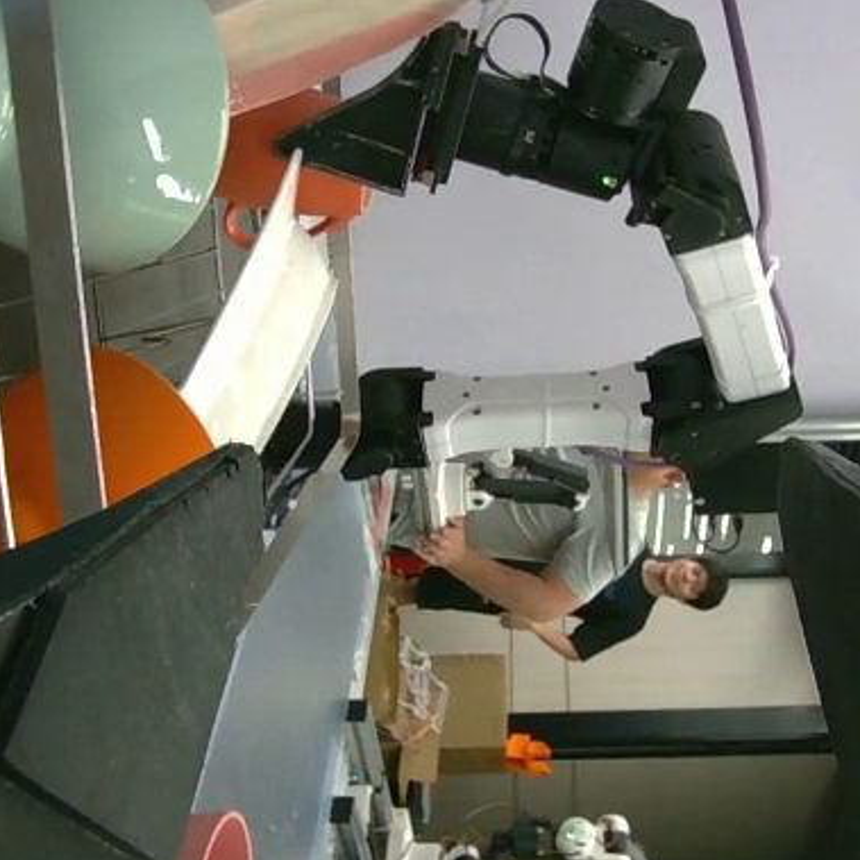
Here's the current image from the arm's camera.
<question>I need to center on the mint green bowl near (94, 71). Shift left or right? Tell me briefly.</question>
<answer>The mint green bowl near (94, 71) is positioned to the gripper's left.</answer>
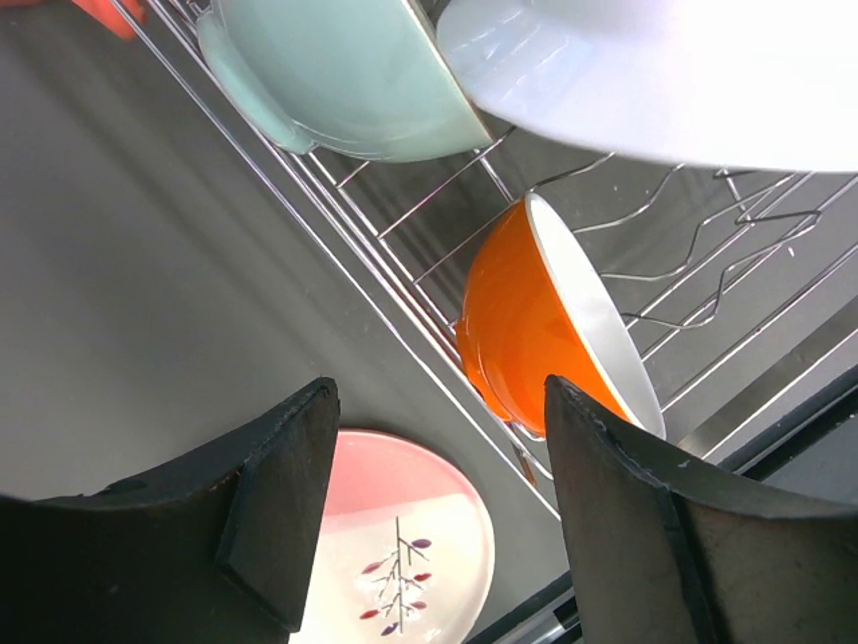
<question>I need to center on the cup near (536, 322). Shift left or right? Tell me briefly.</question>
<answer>The cup near (536, 322) is positioned to the gripper's right.</answer>
